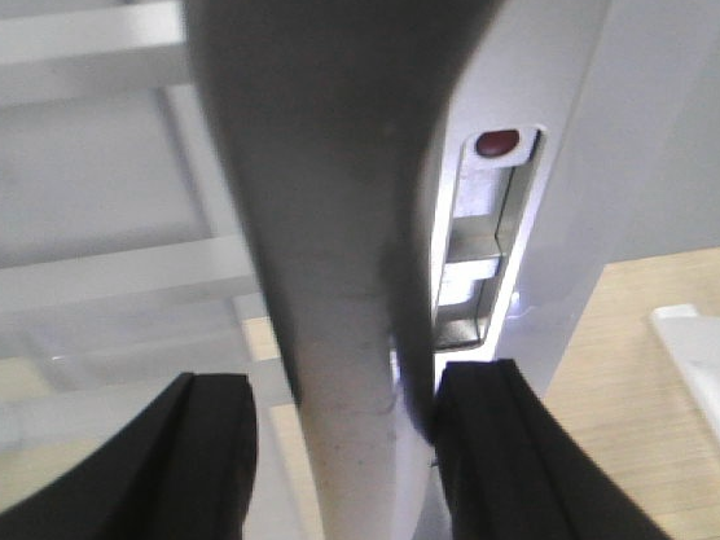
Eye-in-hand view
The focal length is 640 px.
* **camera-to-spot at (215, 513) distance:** 3.3 inches
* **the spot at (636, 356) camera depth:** 44.4 inches
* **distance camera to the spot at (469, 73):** 6.6 inches
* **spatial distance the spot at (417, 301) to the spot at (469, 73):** 3.9 inches
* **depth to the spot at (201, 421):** 3.9 inches
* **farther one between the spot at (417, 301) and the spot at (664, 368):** The spot at (664, 368)
